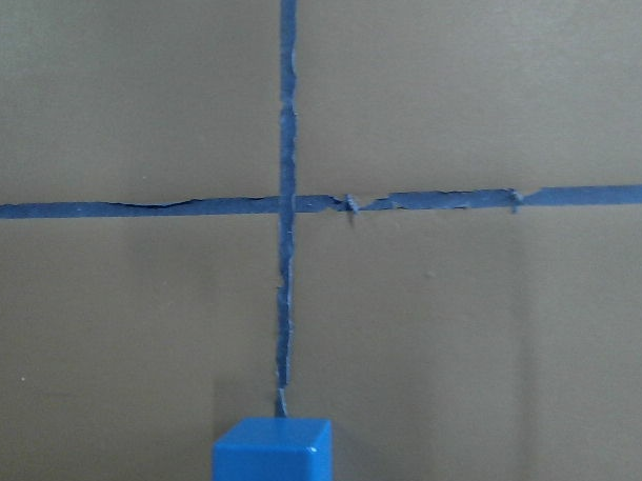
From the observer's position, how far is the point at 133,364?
292 millimetres

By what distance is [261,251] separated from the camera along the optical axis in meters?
0.284

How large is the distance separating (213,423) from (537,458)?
17.5 centimetres

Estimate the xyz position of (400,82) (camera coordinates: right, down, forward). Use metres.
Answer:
(0.046, -0.091, 0.278)

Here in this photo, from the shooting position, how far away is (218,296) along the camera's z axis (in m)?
0.286

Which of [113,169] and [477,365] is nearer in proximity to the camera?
[477,365]

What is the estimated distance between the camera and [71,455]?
29.4 cm

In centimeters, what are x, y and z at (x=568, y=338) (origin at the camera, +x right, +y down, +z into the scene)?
(12.8, 5.0, 25.1)

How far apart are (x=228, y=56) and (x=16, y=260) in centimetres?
18.8

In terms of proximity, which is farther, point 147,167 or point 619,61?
point 147,167

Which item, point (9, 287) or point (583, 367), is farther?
point (9, 287)

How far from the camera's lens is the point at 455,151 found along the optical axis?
26.9cm

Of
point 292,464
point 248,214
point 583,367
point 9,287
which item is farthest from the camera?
point 9,287

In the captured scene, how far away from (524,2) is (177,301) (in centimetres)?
26.2

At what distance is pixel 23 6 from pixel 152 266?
0.674 feet

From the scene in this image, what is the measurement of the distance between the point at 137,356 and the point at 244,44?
200 millimetres

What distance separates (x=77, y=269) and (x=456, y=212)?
23.2cm

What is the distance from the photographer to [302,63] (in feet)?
0.949

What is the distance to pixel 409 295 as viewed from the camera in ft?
0.875

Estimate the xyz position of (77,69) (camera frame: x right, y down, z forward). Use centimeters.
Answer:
(-15.9, -11.2, 31.7)

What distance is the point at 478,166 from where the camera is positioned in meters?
0.266

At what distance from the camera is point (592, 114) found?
10.16 inches

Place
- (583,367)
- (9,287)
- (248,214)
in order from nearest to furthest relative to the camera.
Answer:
(583,367), (248,214), (9,287)
